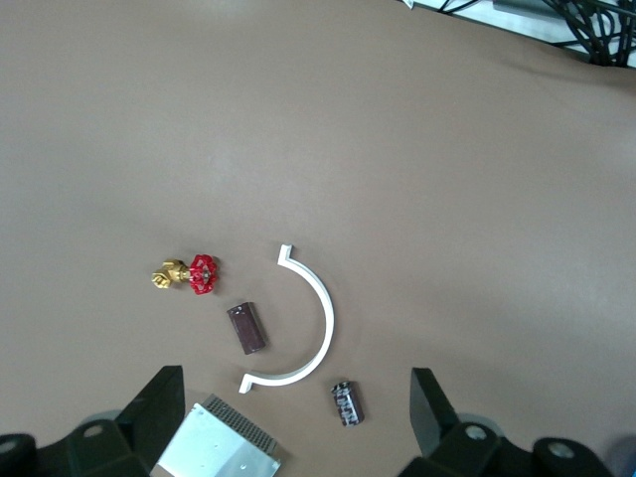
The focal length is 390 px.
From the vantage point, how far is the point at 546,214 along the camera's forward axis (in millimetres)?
461

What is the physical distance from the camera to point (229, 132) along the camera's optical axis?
0.51 meters

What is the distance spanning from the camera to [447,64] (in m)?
0.47

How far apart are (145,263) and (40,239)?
16.5cm

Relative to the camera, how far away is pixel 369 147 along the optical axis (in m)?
0.48

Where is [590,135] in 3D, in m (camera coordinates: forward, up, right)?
(0.453, 0.127, 0.320)

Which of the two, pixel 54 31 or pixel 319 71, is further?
pixel 54 31

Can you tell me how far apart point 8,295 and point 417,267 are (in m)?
0.58

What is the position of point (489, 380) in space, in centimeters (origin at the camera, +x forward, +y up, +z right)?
(47.3, -17.0, 20.8)

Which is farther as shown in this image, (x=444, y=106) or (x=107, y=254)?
(x=107, y=254)

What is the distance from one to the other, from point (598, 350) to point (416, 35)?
442mm

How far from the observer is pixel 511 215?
0.47 metres

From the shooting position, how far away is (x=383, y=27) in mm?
480

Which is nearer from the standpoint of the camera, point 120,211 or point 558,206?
point 558,206

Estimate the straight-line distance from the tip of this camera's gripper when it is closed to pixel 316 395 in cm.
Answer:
36.2

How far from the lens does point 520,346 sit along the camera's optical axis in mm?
467

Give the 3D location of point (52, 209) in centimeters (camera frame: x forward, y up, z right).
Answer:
(54.1, 4.8, -38.2)

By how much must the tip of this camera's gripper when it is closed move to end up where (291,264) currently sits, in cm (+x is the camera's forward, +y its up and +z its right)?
(31.3, 3.5, -2.6)

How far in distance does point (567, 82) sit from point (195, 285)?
1.673 ft

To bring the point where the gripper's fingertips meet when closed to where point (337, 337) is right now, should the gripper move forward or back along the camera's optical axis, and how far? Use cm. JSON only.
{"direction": "forward", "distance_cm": 33.1}

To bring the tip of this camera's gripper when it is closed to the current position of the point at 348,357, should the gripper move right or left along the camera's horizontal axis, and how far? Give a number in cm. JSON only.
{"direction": "right", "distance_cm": 4.5}

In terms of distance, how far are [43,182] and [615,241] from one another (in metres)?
0.75

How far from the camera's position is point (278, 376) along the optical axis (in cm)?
50.0

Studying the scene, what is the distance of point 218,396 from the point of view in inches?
20.37

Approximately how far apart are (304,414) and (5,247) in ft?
1.60
